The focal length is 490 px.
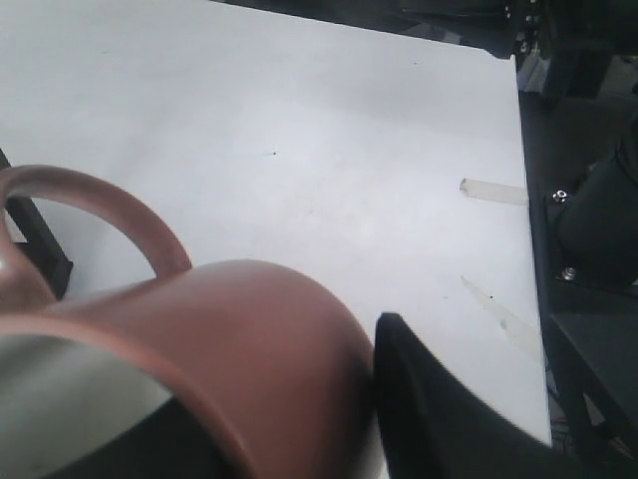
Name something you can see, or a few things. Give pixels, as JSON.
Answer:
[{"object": "handle", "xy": [111, 205]}]

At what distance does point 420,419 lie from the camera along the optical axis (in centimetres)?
7.6

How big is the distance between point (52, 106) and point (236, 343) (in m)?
0.424

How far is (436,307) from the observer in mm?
332

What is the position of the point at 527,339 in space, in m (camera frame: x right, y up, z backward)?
(0.136, -0.079, -0.322)

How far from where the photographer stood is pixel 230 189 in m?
0.385

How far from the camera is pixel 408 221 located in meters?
0.377

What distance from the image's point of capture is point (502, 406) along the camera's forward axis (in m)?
0.294

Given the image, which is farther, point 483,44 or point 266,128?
point 266,128

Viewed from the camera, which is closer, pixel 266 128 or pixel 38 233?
pixel 38 233

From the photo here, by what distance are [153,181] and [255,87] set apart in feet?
0.463

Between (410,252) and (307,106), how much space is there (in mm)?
176

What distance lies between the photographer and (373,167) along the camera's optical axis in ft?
1.344

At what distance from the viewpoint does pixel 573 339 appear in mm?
316

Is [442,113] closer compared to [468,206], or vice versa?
[468,206]

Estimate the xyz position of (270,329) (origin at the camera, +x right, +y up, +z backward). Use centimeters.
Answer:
(-0.9, -2.1, -9.4)

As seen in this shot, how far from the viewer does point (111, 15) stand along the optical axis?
51.6cm

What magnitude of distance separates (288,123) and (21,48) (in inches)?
10.63
